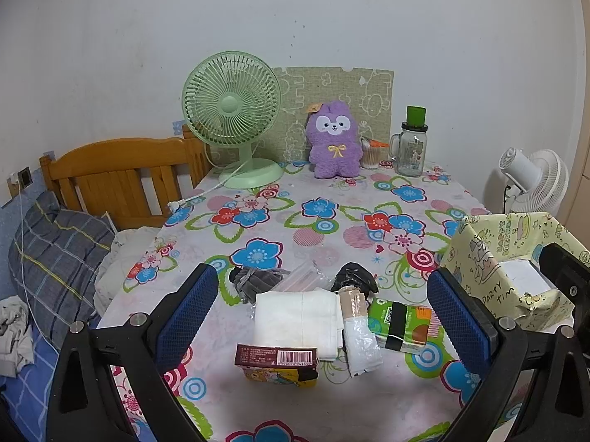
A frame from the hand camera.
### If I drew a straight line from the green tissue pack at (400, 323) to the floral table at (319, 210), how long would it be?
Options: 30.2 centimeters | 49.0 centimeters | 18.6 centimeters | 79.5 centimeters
30.2 centimeters

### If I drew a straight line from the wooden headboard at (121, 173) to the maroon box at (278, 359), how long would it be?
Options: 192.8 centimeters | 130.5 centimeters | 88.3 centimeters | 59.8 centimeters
88.3 centimeters

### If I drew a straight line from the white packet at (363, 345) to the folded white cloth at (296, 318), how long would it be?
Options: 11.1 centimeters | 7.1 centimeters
7.1 centimeters

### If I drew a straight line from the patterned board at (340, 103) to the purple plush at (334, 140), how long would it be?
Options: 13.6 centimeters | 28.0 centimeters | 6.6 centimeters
13.6 centimeters

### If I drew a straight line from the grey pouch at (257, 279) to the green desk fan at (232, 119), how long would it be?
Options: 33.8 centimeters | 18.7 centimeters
33.8 centimeters

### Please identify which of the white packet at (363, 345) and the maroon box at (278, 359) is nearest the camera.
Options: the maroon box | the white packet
the maroon box

